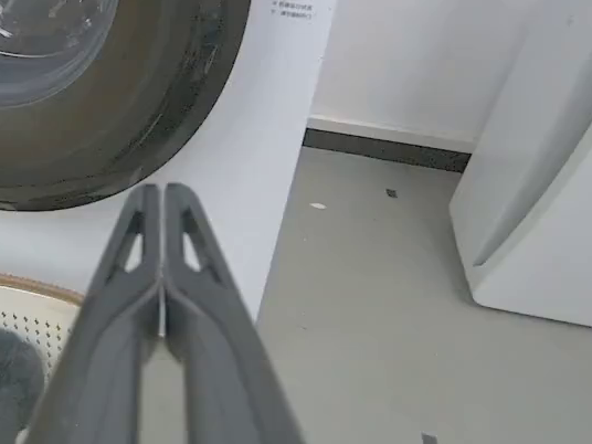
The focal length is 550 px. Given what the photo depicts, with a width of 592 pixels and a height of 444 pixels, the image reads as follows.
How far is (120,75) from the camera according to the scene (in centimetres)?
40.1

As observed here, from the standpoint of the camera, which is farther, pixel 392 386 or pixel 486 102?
pixel 486 102

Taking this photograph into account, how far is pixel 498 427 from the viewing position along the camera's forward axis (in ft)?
2.368

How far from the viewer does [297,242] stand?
0.889m

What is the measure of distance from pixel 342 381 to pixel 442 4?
1.907 feet

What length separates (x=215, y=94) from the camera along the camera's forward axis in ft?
1.282

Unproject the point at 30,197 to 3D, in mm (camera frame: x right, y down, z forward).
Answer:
(-242, -21, 465)

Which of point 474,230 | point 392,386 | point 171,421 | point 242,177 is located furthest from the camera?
point 474,230

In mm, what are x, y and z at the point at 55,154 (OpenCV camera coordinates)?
(-206, -58, 442)

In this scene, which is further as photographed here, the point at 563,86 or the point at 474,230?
the point at 474,230

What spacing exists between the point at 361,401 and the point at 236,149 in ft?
1.244

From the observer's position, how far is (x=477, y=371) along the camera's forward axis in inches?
30.53

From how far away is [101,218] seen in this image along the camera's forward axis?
53.2 cm

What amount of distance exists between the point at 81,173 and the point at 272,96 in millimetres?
177

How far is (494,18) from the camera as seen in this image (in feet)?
2.960

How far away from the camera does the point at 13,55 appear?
0.453m

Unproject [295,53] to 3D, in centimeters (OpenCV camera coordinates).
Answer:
(0.0, -12.7, 41.3)

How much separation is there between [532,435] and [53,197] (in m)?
0.604

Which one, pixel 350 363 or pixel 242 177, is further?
pixel 350 363

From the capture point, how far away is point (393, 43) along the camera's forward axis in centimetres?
93.4

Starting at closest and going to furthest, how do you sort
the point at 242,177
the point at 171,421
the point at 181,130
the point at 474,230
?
the point at 181,130
the point at 242,177
the point at 171,421
the point at 474,230

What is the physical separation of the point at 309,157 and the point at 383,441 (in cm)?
53.8

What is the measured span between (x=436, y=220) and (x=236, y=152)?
23.13 inches
